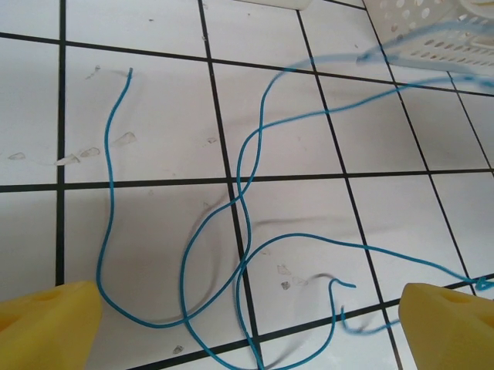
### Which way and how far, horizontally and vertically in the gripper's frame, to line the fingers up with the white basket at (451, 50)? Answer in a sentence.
To center the white basket at (451, 50) on the tool axis, the gripper moves 21.0 centimetres to the right and 6.0 centimetres up.

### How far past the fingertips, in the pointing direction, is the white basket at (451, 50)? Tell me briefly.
Close to 27.4 centimetres.

